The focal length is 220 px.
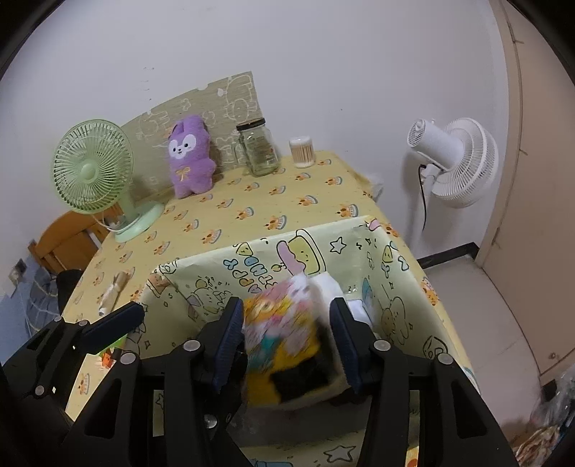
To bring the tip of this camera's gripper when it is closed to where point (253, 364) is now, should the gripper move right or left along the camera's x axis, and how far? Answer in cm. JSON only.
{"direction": "left", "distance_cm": 1.9}

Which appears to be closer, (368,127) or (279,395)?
(279,395)

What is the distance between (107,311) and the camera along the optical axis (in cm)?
27.1

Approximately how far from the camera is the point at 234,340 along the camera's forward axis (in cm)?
9.5

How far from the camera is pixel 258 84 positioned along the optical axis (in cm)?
47.7

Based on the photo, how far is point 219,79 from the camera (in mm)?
453

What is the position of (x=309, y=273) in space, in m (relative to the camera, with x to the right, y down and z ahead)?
(0.020, 0.022, 0.182)

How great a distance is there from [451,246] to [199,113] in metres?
1.289

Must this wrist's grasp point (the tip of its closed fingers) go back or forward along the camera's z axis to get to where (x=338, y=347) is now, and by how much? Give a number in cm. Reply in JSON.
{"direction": "back", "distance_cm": 3.6}

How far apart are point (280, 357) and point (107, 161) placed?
49.6 centimetres

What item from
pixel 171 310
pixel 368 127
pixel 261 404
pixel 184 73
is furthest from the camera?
pixel 368 127

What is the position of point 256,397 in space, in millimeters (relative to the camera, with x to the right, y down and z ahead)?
(-16, 83, 101)

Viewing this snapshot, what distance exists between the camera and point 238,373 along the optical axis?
98mm

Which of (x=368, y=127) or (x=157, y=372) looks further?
(x=368, y=127)

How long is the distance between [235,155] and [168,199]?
0.792ft

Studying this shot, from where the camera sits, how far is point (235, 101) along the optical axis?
502mm

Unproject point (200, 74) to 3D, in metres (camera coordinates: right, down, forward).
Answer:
(-0.233, -0.472, 0.435)

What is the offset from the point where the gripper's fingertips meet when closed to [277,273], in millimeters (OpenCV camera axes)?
(-8, -16, 51)

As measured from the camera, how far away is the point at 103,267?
396mm

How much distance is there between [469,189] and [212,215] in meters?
0.623

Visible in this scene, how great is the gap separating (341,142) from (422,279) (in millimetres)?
602

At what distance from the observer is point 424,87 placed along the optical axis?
46.8cm

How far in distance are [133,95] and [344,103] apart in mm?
633

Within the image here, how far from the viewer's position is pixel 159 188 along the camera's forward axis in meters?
0.636

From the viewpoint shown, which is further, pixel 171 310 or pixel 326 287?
pixel 171 310

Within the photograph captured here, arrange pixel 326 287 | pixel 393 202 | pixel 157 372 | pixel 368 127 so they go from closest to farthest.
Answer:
pixel 157 372
pixel 326 287
pixel 368 127
pixel 393 202

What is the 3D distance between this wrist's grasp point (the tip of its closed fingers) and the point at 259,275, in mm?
57
